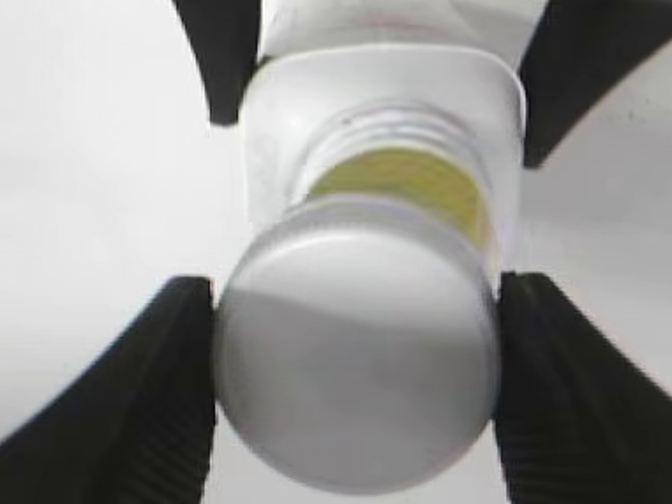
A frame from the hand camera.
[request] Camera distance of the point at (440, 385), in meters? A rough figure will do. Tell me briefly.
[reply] The camera is 0.12 metres from the point at (440, 385).
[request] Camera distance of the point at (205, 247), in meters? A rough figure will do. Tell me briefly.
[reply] The camera is 0.28 metres from the point at (205, 247).
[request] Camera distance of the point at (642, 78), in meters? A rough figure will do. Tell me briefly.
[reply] The camera is 0.26 metres from the point at (642, 78).
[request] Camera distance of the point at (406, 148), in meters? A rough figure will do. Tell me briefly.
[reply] The camera is 0.14 metres from the point at (406, 148).
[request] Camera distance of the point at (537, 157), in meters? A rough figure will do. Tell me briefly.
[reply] The camera is 0.18 metres from the point at (537, 157).
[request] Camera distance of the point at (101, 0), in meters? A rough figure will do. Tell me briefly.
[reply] The camera is 0.25 metres from the point at (101, 0).
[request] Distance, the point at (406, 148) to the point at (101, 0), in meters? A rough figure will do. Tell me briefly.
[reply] Estimated: 0.15 metres.
